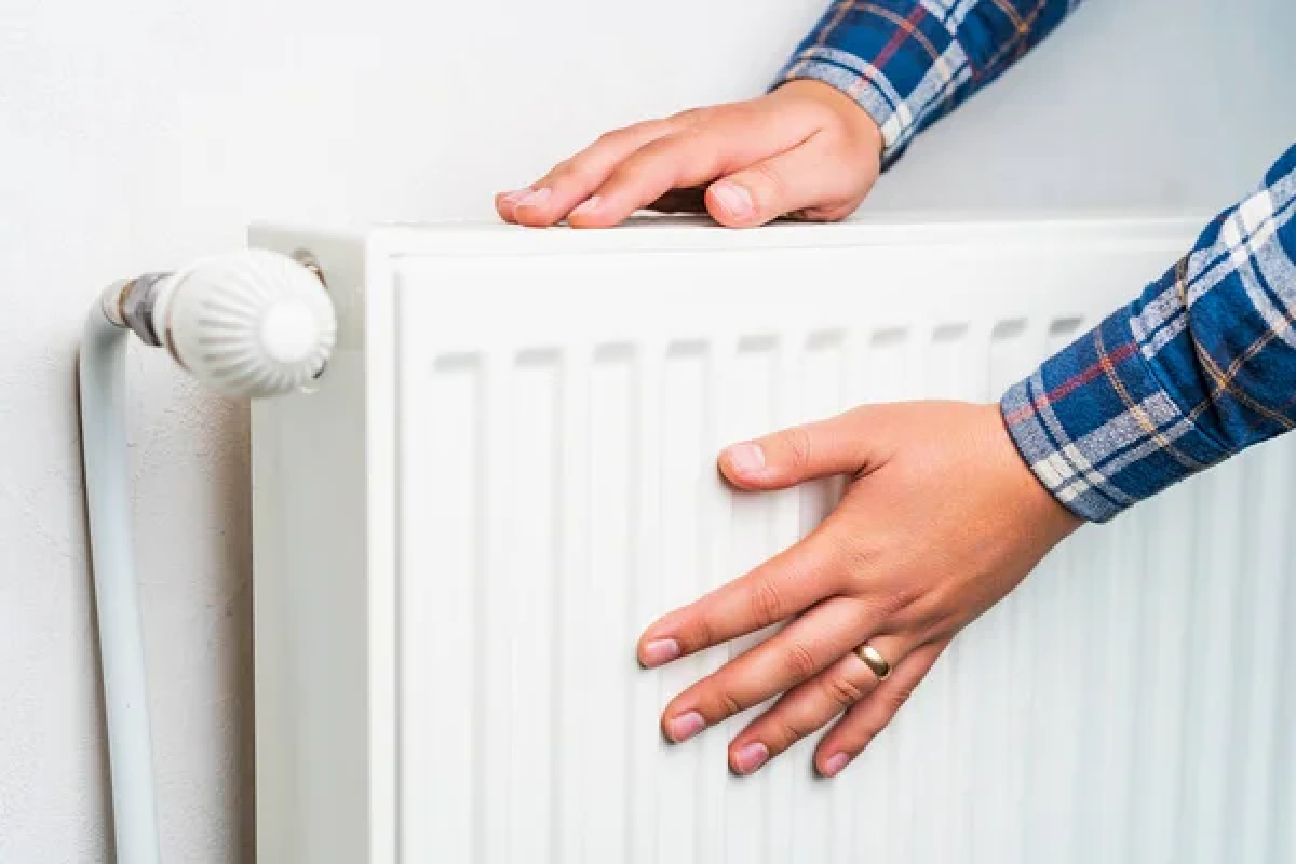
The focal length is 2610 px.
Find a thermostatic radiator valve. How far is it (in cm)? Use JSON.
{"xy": [234, 320], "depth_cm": 94.0}
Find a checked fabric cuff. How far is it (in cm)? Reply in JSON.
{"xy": [1104, 424], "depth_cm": 111.5}
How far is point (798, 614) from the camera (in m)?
1.128
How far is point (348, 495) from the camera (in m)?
1.043
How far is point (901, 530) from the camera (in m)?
1.122
